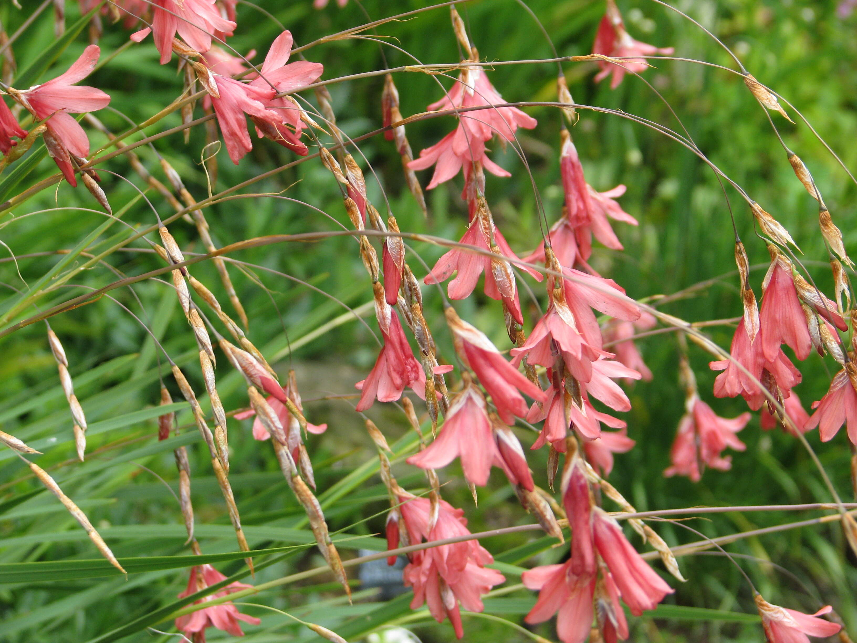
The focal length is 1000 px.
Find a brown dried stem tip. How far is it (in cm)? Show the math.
Position in the image: (74, 513)
Edge pixels: (22, 456), (126, 573)
Span in the image = √((126 - 22)² + (573 - 456)²) = 157 px
True span ≈ 4.2 cm
Depth = focal length · true span / span in the image = 1000 · 4.2 / 157 = 26.8 cm
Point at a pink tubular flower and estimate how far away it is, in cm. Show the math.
Position in the image: (66, 104)
Edge pixels: (66, 178), (90, 45)
Span in the image = √((90 - 66)² + (178 - 45)²) = 135 px
True span ≈ 4.0 cm
Depth = focal length · true span / span in the image = 1000 · 4.0 / 135 = 29.6 cm
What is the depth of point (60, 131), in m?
0.295
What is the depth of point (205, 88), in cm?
28.1
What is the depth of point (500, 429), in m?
0.262
